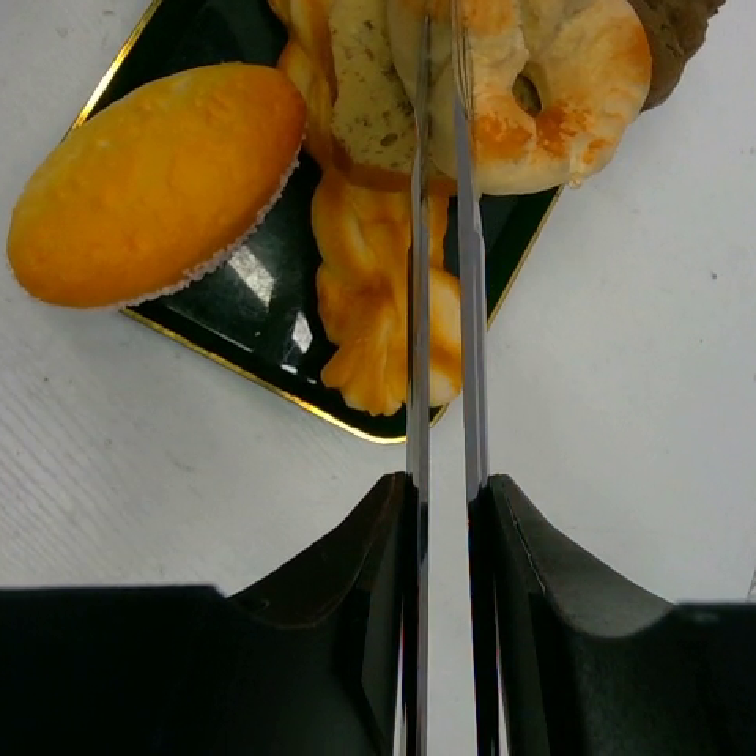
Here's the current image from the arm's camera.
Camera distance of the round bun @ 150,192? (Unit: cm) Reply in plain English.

In camera coordinates, the round bun @ 150,192 has a depth of 19.9 centimetres.

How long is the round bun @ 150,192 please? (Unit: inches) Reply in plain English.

The real-world length of the round bun @ 150,192 comes to approximately 4.4 inches.

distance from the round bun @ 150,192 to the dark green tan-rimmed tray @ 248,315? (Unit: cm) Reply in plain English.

The estimated distance from the dark green tan-rimmed tray @ 248,315 to the round bun @ 150,192 is 7.5 centimetres.

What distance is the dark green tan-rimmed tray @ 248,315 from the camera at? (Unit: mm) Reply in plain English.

The depth of the dark green tan-rimmed tray @ 248,315 is 266 millimetres.

